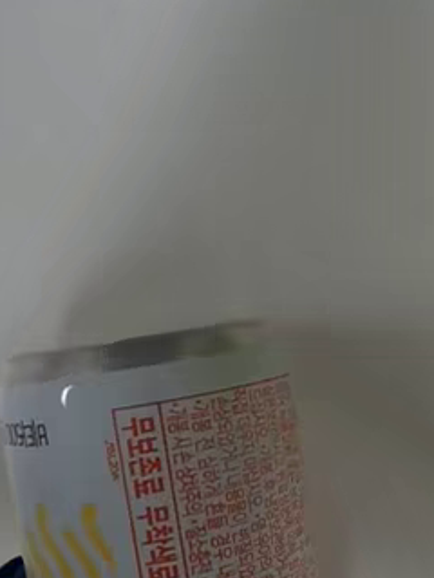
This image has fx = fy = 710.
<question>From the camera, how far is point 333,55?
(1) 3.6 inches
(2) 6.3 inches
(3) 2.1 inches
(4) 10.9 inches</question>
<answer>(2) 6.3 inches</answer>
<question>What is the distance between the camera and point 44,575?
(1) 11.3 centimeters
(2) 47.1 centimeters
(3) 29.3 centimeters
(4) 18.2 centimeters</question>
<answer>(1) 11.3 centimeters</answer>
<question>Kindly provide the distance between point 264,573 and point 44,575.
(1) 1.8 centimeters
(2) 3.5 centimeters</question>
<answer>(2) 3.5 centimeters</answer>
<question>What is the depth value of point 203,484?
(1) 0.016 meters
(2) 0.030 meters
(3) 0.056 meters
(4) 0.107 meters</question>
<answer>(4) 0.107 meters</answer>
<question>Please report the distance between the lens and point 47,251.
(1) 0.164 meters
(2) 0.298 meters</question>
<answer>(1) 0.164 meters</answer>
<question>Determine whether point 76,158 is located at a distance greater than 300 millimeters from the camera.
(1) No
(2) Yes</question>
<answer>(1) No</answer>
